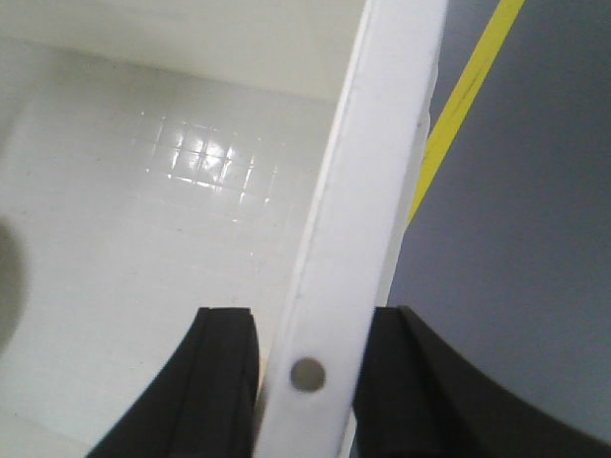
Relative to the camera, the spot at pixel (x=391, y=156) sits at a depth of 9 cm.
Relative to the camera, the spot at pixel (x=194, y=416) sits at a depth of 8 cm.
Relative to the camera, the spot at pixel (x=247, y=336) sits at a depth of 10 cm.
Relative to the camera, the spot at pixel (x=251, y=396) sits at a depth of 10 cm.
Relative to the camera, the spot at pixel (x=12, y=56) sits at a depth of 74 cm.
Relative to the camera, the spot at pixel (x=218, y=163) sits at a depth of 54 cm.
